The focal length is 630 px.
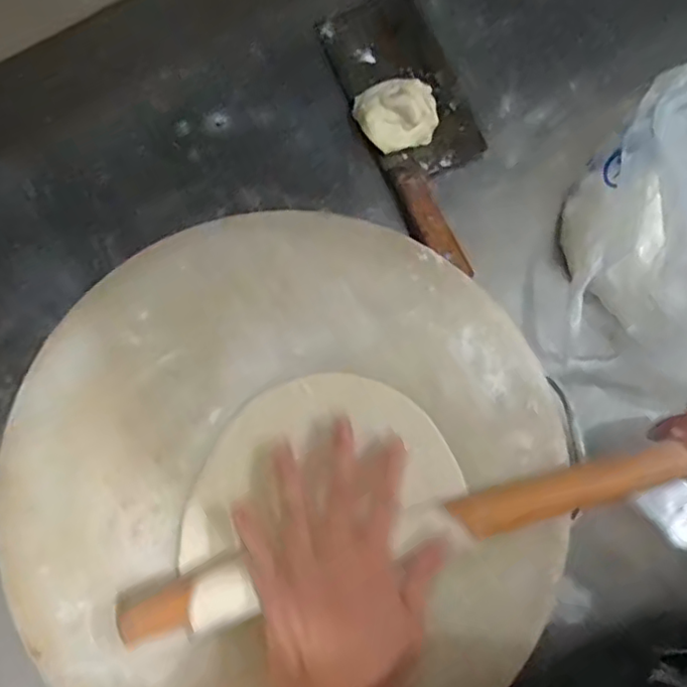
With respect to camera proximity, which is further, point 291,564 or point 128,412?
point 128,412

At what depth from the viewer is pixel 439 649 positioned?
38.9 centimetres

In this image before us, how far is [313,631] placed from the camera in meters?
0.34

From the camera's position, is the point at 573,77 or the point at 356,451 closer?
the point at 356,451

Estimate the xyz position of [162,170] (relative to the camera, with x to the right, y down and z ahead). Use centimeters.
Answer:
(-17.2, -16.5, 59.7)

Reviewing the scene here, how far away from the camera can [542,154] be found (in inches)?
23.80

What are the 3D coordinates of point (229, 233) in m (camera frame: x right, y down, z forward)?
(-0.082, -0.079, 0.450)

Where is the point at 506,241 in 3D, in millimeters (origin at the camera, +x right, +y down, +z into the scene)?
(157, -99, 606)

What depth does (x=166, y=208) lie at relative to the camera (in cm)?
60.4

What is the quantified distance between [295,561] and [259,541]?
2.5 centimetres

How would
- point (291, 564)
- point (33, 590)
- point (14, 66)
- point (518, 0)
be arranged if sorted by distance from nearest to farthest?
point (291, 564), point (33, 590), point (14, 66), point (518, 0)

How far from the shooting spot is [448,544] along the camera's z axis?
14.47 inches

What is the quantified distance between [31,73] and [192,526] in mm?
416

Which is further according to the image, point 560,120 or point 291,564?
point 560,120

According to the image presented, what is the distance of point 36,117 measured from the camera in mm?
552

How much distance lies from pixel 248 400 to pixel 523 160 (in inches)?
14.49

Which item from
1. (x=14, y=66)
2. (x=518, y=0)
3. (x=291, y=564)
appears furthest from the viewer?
(x=518, y=0)

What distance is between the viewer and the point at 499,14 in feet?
2.01

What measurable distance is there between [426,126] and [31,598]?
0.49m

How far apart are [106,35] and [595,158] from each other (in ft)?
1.47

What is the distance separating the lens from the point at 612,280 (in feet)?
1.66

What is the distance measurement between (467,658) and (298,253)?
0.939ft

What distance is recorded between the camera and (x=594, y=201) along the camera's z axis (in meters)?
0.57
